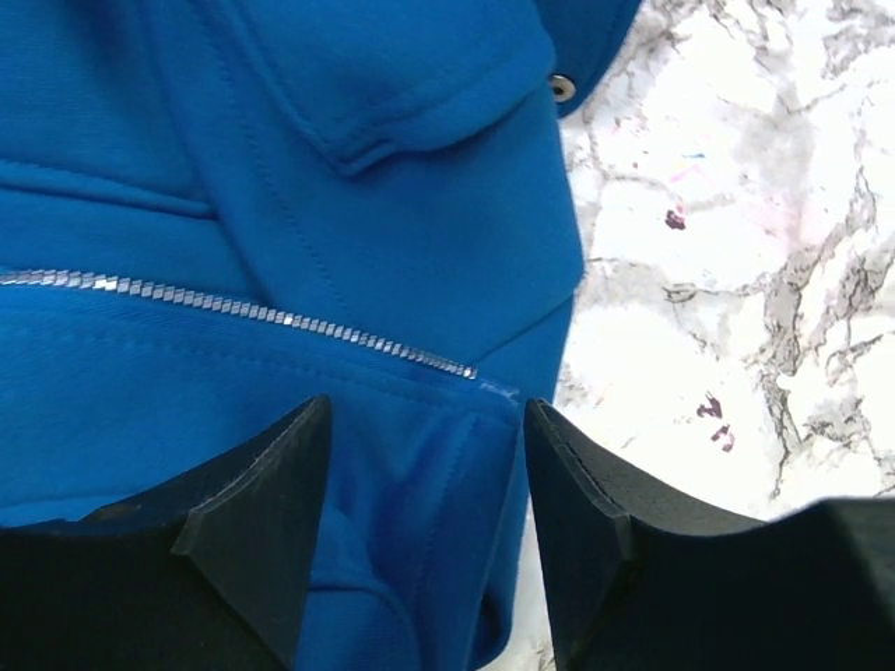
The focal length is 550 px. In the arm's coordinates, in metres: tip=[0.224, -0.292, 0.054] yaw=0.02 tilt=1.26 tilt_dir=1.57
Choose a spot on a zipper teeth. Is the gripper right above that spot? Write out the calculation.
Zipper teeth: pixel (23, 278)
Where the gripper would land: (425, 424)
Error right in the image ≈ -0.090 m
Error up in the image ≈ 0.019 m
Image right, in the arm's axes = (cos(yaw), sin(yaw)) = (cos(0.02), sin(0.02)) = (1.000, 0.020)
Image up, in the arm's axes = (-sin(yaw), cos(yaw)) = (-0.020, 1.000)
Move = error right * image right + error up * image up = -0.090 * (1.000, 0.020) + 0.019 * (-0.020, 1.000) = (-0.090, 0.017) m
Target = tip + move = (0.224, -0.292) + (-0.090, 0.017) = (0.134, -0.275) m
Distance to move = sqrt((-0.090)^2 + 0.017^2) = 0.092 m
Lined up (within 0.02 m)? 0.092 >= 0.02, so no
